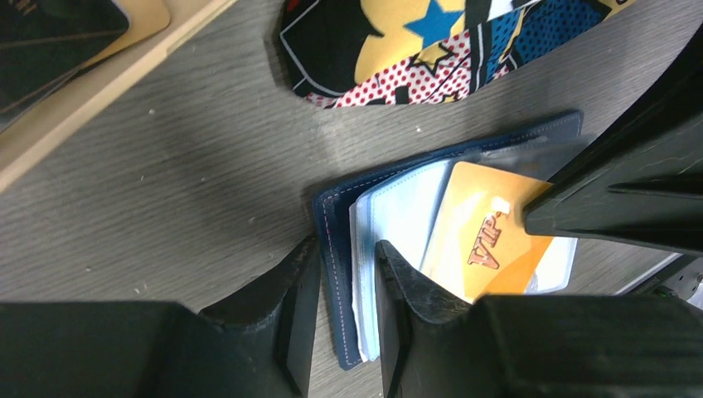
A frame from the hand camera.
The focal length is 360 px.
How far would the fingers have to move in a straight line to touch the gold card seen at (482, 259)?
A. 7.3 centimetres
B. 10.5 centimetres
A.
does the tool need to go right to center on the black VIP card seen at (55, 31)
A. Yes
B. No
B.
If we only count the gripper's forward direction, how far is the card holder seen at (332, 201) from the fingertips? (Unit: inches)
0.4 inches.
